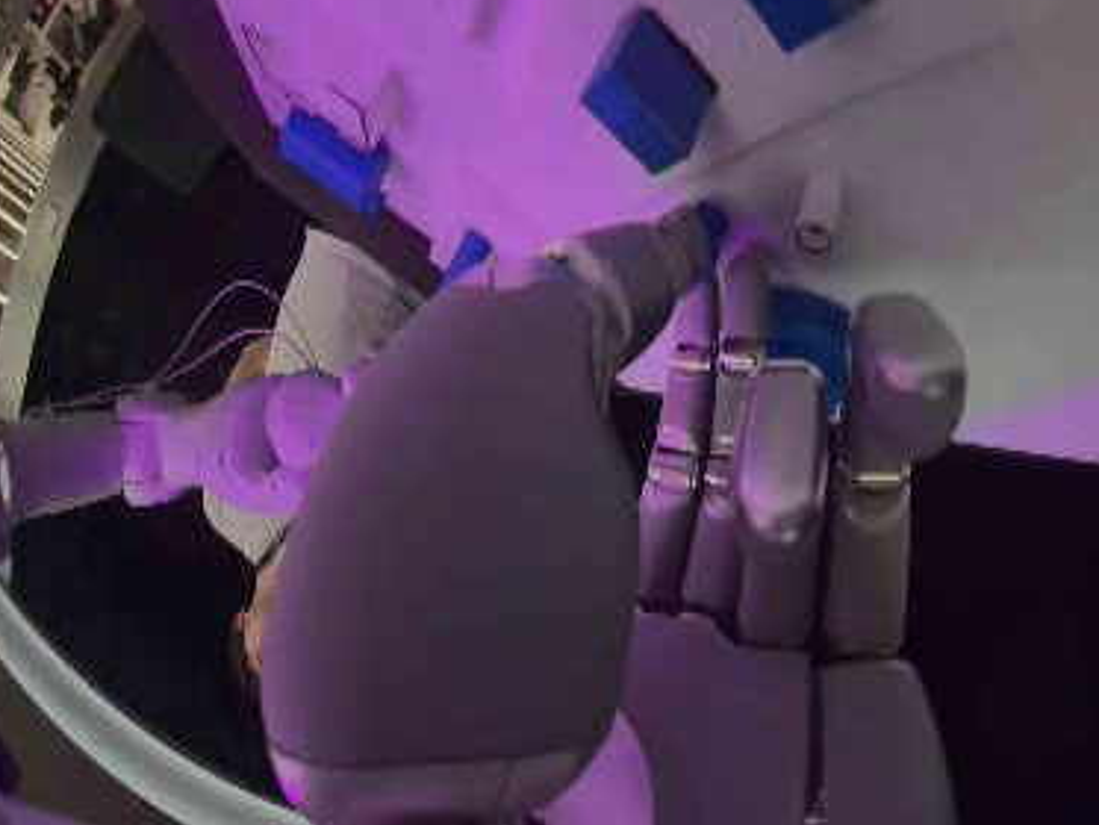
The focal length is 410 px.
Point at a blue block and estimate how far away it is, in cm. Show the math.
Pixel: (649, 89)
Edge pixels: (608, 47), (694, 137)
Apparent size = sqrt((694 - 608)^2 + (137 - 47)^2) = 124 px
Physical size: about 2.3 cm
Distance = focal length * physical size / apparent size = 410 * 2.3 / 124 = 7.6 cm
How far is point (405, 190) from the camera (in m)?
0.222
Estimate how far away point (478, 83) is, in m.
0.117
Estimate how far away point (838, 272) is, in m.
0.116
